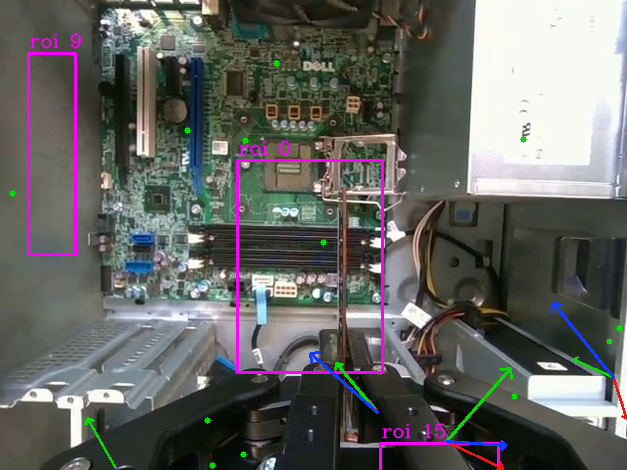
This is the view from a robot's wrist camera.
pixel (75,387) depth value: 20.6 centimeters
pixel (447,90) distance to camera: 22.0 centimeters
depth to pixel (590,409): 19.5 centimeters
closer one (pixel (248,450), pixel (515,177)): Pixel (248,450)
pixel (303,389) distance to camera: 10.8 centimeters
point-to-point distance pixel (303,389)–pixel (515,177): 15.1 centimeters
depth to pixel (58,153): 27.5 centimeters
